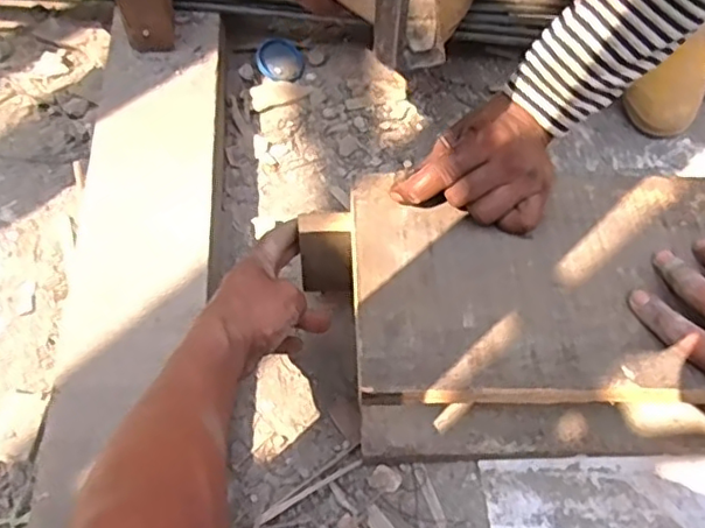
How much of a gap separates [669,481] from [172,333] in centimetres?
43.1

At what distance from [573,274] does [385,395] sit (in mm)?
172

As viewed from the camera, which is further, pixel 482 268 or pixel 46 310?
pixel 46 310

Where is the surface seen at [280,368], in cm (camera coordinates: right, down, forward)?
(-6.4, 9.4, 60.9)

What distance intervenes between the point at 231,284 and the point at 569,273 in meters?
0.25

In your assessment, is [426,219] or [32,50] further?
[32,50]

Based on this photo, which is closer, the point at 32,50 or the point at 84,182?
the point at 84,182

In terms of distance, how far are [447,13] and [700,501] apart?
0.53m

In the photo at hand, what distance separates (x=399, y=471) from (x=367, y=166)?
330 millimetres

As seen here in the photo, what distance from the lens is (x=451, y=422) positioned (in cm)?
55.8

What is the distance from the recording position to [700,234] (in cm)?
52.6

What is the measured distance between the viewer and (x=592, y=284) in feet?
1.63

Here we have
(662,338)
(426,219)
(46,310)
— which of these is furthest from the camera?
(46,310)

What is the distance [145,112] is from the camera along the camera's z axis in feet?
2.23

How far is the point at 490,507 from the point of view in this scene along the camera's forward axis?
21.67 inches

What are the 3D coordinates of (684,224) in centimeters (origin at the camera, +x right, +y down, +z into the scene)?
(26.2, -3.1, 53.3)

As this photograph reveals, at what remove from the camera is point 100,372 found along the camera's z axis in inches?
20.92

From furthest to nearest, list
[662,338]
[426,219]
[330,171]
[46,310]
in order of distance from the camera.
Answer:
[330,171]
[46,310]
[426,219]
[662,338]

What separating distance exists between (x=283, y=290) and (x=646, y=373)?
25.5 cm

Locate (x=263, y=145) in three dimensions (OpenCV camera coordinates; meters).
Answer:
(-0.097, -0.130, 0.740)

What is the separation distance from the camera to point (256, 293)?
1.532 ft

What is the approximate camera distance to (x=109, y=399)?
1.708 ft

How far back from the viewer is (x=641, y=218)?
53.5cm
